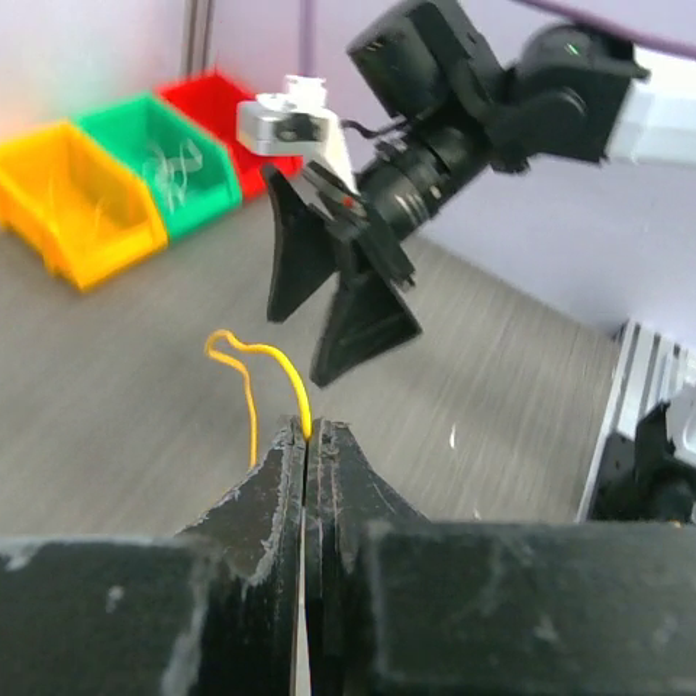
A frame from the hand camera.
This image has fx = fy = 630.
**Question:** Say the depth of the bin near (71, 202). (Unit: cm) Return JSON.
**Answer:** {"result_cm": 75.4}

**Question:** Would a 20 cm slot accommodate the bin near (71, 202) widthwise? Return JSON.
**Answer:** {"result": true}

